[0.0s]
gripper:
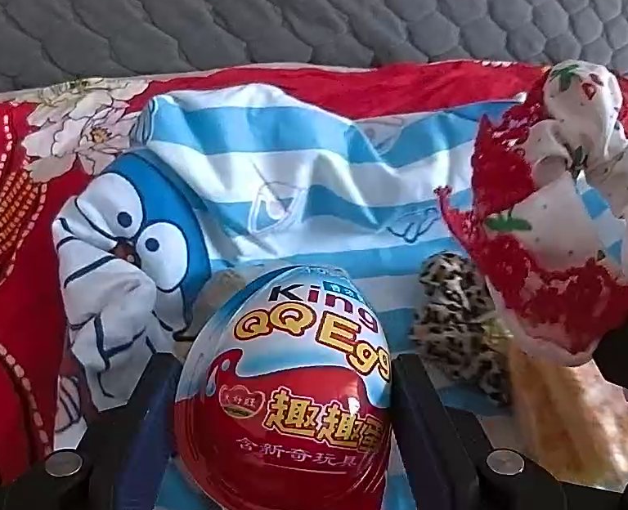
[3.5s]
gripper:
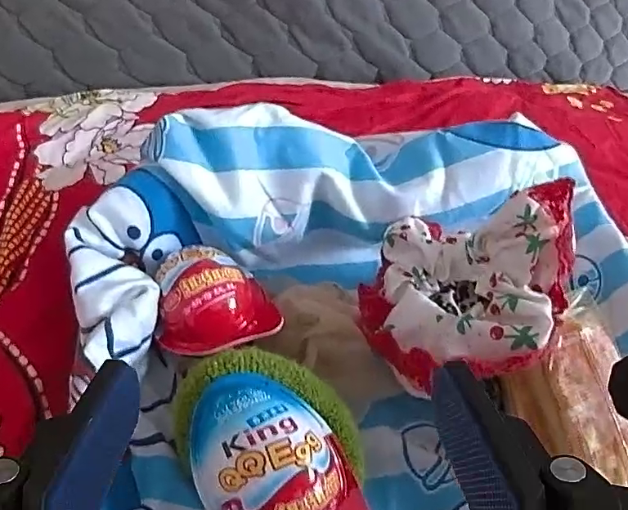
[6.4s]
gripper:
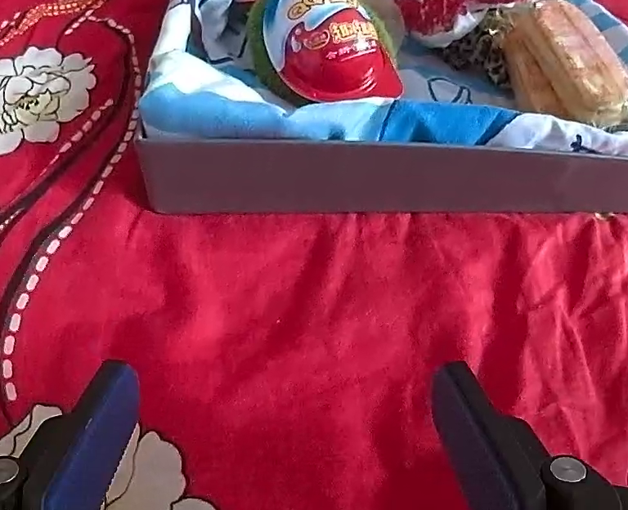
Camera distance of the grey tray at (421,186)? About 8.0 inches.
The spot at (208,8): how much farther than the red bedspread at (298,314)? About 2.7 inches.
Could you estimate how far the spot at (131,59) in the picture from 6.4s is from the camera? About 10.0 inches.
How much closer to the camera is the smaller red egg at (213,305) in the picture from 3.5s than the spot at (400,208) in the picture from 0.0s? 2.1 inches.
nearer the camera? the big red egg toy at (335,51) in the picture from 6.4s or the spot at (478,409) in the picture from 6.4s The spot at (478,409) in the picture from 6.4s.
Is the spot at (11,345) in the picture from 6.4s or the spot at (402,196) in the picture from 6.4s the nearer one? The spot at (11,345) in the picture from 6.4s.
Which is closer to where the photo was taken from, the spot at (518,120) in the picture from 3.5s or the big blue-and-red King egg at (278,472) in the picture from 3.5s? The big blue-and-red King egg at (278,472) in the picture from 3.5s.
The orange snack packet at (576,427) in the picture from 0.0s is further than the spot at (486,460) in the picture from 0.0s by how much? About 3.3 inches.
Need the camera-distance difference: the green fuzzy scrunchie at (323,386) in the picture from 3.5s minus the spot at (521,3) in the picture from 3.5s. About -12.1 inches.
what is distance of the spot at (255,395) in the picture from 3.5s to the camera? About 6.6 inches.
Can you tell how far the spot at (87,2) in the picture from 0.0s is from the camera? About 15.0 inches.
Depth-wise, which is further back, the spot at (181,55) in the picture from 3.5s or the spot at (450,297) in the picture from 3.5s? The spot at (181,55) in the picture from 3.5s.
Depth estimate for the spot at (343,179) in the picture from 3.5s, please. About 10.4 inches.
